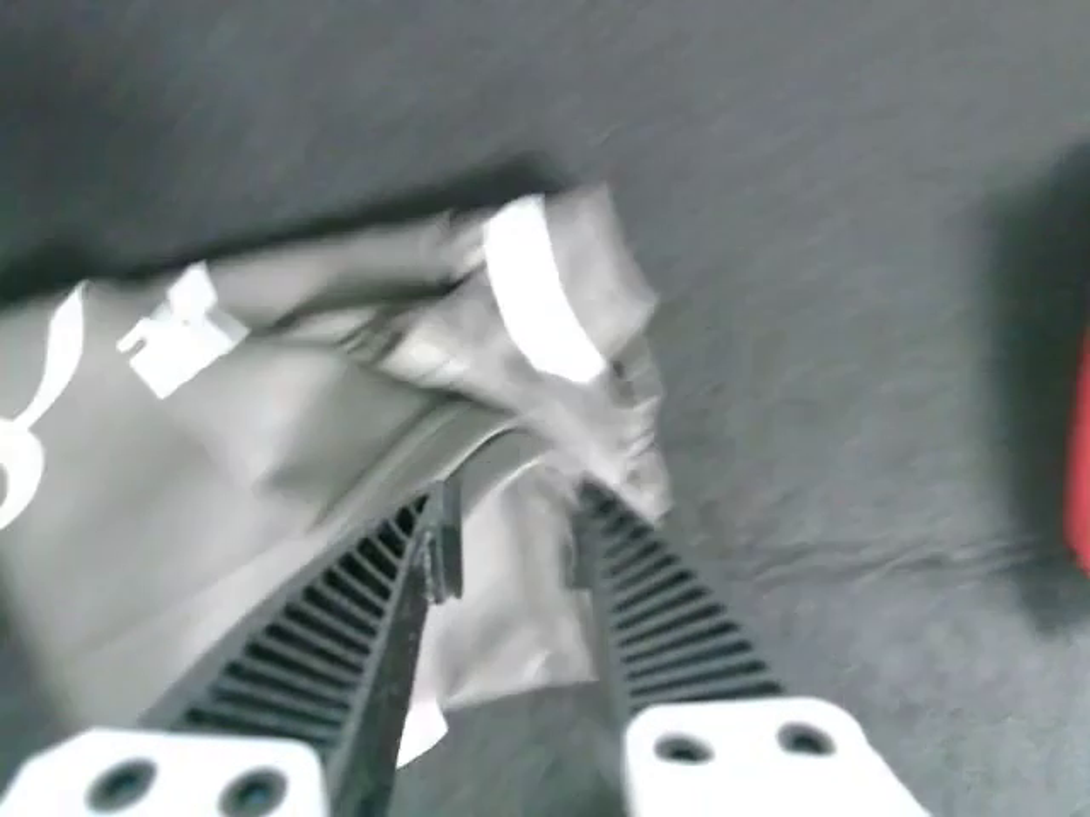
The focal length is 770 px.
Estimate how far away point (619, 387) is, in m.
0.219
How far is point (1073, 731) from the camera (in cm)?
22.4
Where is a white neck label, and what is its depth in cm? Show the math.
Position in the image: (542, 290)
Opposite edges: (499, 312), (563, 287)
Apparent size = √((563 − 499)² + (312 − 287)²) = 69 px
True size ≈ 1.9 cm
Distance from the camera = focal length × true size / apparent size = 770 × 1.9 / 69 = 21.2 cm
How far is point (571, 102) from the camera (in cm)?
22.0
